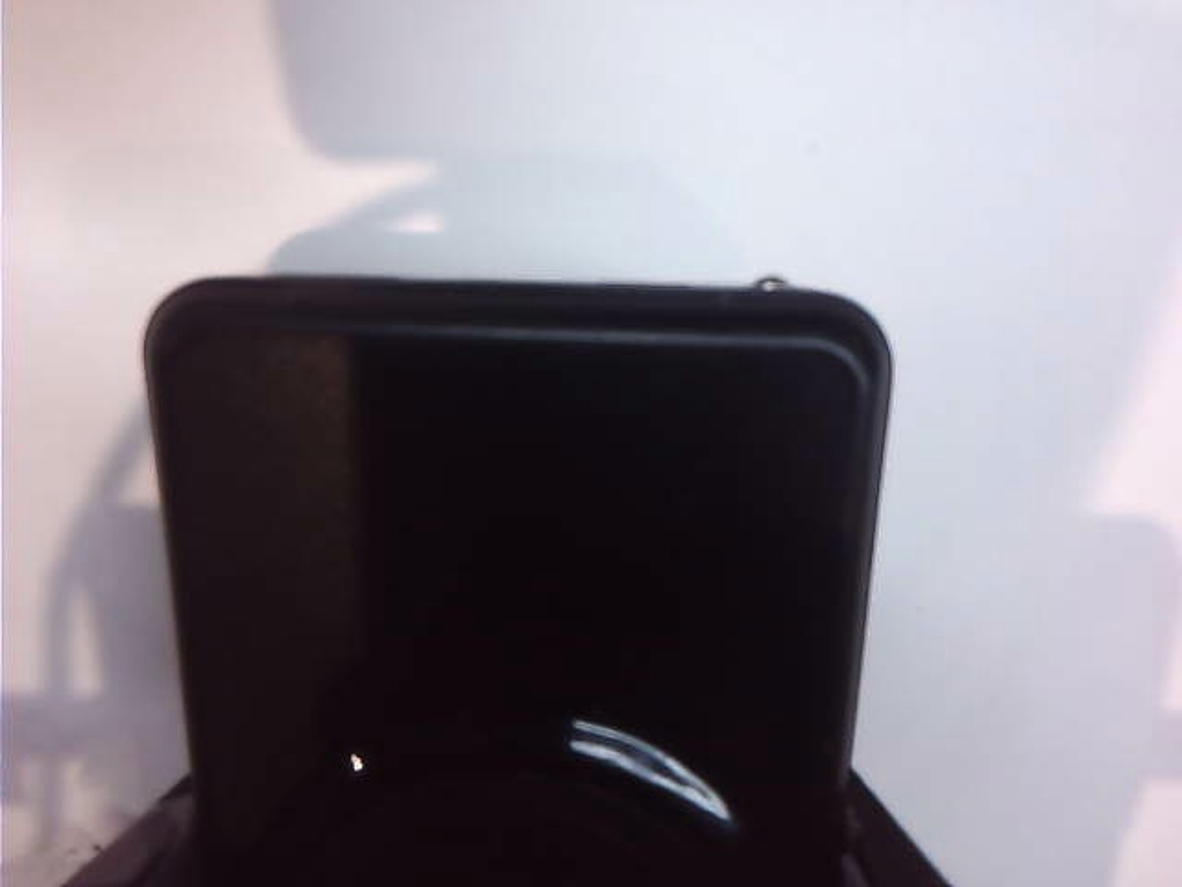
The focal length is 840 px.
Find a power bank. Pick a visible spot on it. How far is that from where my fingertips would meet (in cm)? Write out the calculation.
Where the fingertips would meet: pixel (523, 768), depth ≈ 9.6 cm
Power bank: pixel (519, 557), depth ≈ 7.7 cm
Forward = object depth - fingertip depth = 7.7 - 9.6 = -1.9 cm
Right of the fingertips ≈ 0.1 cm
Down from the fingertips ≈ -2.6 cm
Total distance = √(forward² + right² + down²) = √((-1.9)² + 0.1² + (-2.6)²) = 3.2 cm
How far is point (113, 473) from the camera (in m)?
0.106
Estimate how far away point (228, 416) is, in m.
0.077
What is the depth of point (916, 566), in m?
0.107
